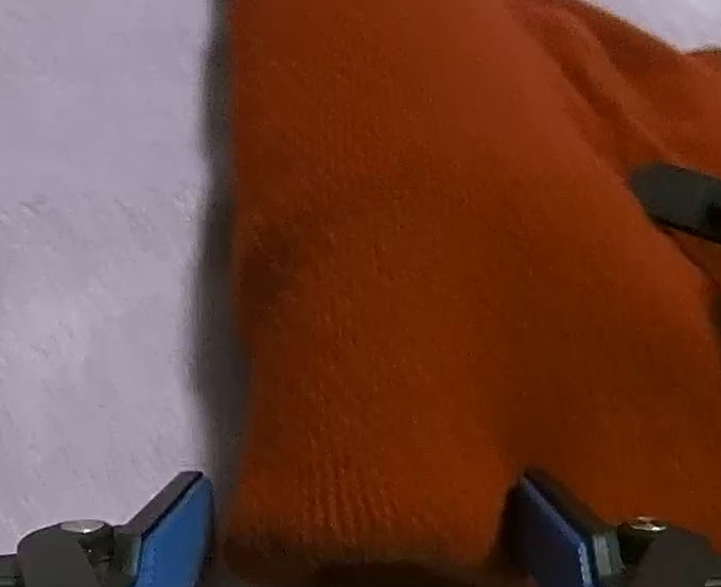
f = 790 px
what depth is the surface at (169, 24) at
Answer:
Roughly 0.239 metres.
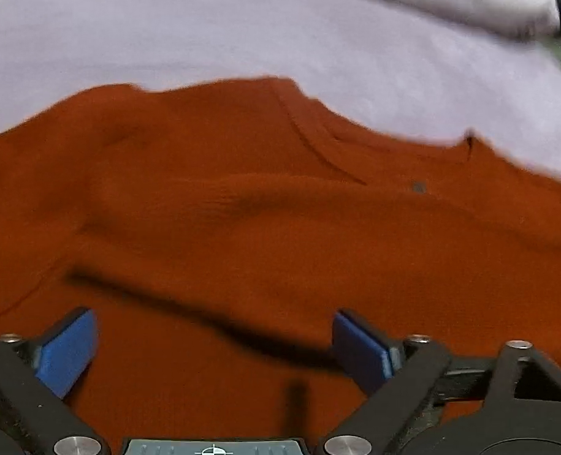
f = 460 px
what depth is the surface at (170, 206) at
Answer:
Roughly 0.201 metres.
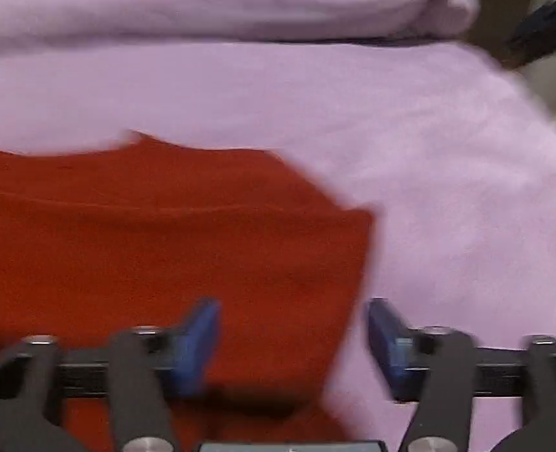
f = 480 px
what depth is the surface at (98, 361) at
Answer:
Roughly 0.086 metres.
